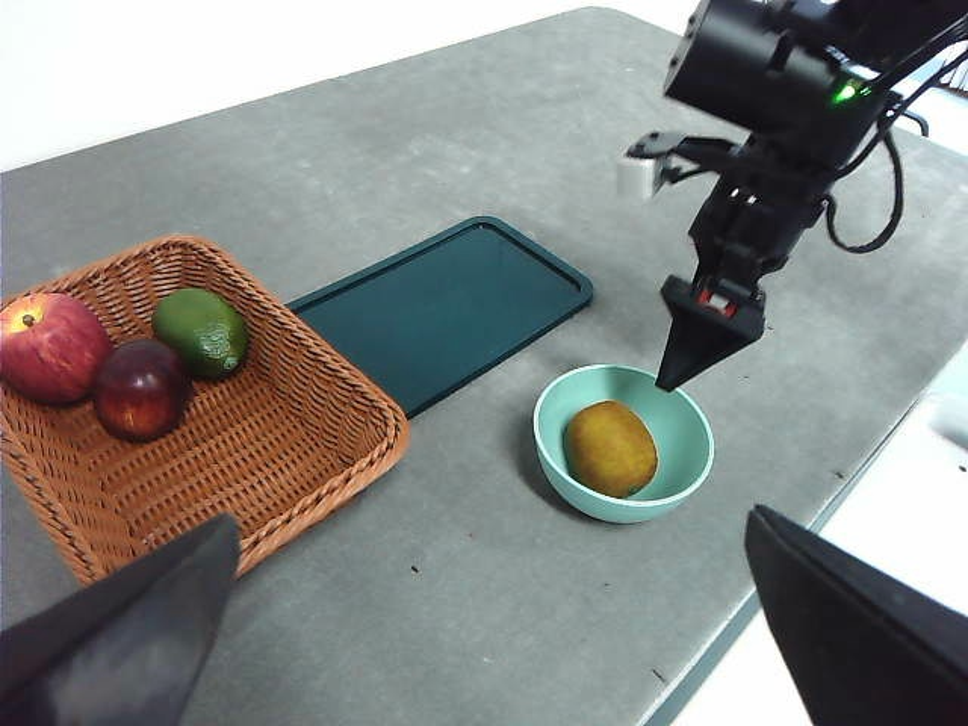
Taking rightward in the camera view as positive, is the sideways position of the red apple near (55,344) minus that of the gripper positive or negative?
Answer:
negative
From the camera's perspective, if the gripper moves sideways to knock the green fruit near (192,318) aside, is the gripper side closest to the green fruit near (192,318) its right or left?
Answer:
left
